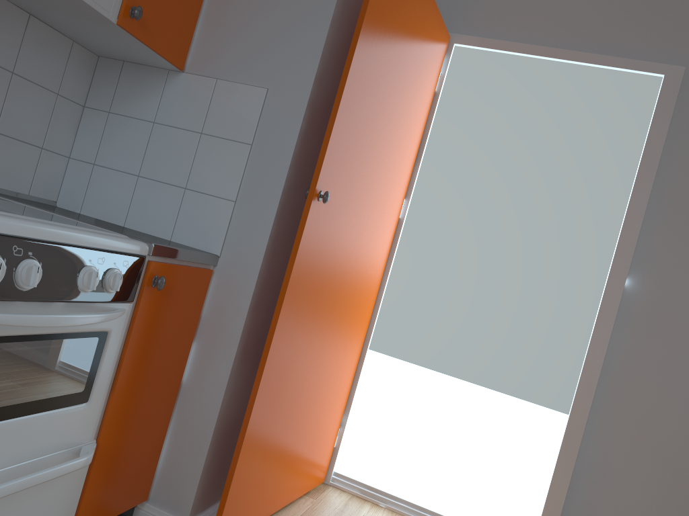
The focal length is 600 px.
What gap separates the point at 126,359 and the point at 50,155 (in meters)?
0.86

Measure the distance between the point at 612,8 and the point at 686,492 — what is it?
1.93 metres

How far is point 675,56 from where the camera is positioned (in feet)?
7.81

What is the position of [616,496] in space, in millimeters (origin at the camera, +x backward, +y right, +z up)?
(-2293, 1116, -943)

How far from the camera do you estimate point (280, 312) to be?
1786 millimetres

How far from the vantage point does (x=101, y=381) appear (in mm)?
1479

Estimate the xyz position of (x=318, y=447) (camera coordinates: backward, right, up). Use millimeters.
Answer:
(-2401, -32, -792)

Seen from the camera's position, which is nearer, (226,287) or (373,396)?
(226,287)

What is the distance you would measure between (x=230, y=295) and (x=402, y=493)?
4762 millimetres

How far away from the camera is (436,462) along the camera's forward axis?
729 centimetres

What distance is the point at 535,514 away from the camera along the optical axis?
6420 millimetres

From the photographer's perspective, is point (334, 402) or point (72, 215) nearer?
point (72, 215)

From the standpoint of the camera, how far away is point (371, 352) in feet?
51.0

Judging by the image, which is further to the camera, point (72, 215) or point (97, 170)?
point (97, 170)

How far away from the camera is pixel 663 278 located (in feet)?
7.60

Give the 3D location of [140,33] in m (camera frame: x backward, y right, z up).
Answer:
(-1.74, -0.54, 0.64)

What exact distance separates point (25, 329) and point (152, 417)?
2.13 ft

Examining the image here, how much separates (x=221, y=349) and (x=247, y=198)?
475mm

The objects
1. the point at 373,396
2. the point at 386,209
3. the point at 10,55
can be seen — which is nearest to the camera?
the point at 10,55

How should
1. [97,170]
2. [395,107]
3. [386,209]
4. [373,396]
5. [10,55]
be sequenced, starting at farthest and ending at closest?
[373,396] → [386,209] → [395,107] → [97,170] → [10,55]

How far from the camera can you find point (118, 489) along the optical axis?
1683 millimetres

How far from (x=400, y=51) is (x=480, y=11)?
2.46 feet

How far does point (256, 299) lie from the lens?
187 centimetres
